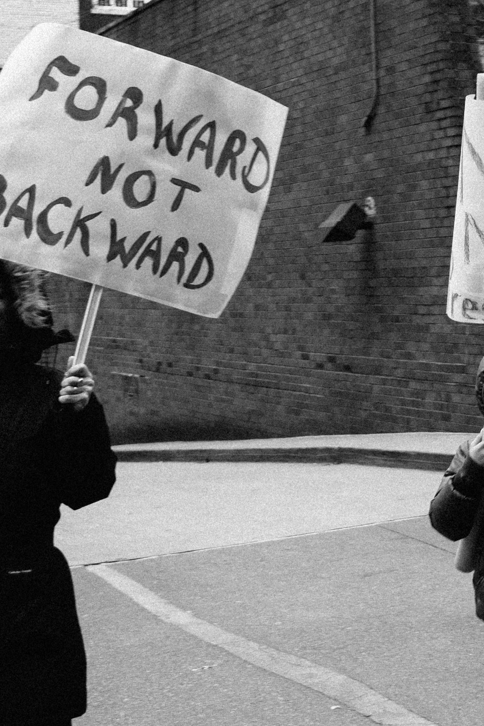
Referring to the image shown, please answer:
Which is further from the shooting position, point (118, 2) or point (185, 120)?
point (118, 2)

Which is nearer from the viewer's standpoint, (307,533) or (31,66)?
(31,66)

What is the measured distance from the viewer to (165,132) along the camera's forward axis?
3.34m

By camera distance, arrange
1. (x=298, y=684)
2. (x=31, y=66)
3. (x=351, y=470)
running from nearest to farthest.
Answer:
(x=31, y=66), (x=298, y=684), (x=351, y=470)

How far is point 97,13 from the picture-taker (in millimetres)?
39695

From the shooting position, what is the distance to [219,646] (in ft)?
18.5

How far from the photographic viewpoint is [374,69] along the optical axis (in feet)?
38.3

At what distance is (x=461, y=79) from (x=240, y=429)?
505 centimetres

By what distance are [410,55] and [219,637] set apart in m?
6.86

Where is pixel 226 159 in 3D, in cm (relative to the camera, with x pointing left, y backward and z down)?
(4, -341, -54)

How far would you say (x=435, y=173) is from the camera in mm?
10897

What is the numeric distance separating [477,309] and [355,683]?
2202mm

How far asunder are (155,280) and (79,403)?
439 mm

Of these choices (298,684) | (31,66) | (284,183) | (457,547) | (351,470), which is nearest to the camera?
(31,66)

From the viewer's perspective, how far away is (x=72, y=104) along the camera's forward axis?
328 cm

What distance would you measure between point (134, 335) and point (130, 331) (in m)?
0.14

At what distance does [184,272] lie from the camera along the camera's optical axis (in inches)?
133

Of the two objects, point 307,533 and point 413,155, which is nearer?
point 307,533

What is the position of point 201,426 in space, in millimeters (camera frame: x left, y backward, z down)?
(463, -15111, 730)

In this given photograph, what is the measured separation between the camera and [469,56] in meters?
10.8

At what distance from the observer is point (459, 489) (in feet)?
11.0

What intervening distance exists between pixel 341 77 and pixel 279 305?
98.6 inches

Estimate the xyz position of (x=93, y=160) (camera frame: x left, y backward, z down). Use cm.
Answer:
(37, -329, -51)
